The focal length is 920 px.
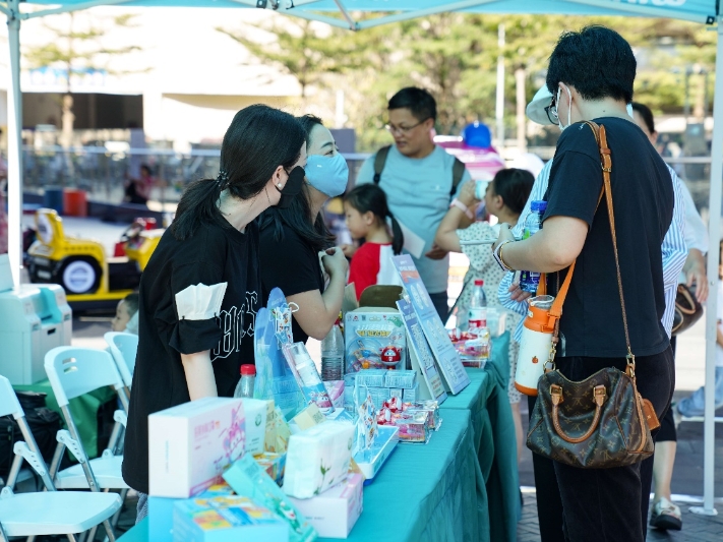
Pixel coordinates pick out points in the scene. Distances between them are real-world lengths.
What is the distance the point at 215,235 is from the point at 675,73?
21533mm

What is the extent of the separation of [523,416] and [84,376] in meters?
3.42

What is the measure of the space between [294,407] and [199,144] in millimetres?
13534

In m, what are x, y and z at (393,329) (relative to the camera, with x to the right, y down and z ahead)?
(0.09, 0.18, 2.77)

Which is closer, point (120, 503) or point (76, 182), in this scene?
point (120, 503)

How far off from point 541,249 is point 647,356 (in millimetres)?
384

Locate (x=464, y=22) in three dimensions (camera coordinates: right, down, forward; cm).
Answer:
(246, -594, 2202)

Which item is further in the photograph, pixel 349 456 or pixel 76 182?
pixel 76 182

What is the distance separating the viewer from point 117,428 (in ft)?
12.3

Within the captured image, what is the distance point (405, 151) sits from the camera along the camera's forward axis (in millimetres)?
4722

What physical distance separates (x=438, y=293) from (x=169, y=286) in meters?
2.79

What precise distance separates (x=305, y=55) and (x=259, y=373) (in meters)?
20.6

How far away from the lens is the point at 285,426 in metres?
1.91

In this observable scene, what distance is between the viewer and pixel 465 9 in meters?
4.61

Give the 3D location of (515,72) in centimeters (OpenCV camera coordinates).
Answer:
(377, -487, 2261)

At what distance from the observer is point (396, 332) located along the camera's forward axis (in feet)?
9.08

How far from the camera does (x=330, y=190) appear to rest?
284cm

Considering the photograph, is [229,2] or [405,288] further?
[229,2]

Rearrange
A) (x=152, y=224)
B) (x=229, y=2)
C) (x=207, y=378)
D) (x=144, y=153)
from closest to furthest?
(x=207, y=378) → (x=229, y=2) → (x=152, y=224) → (x=144, y=153)

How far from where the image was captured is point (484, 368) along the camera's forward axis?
3420mm

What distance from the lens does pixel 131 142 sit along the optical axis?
16349mm

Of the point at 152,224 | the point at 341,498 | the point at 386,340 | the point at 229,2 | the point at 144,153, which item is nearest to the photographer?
the point at 341,498

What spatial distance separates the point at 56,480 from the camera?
3.35 meters
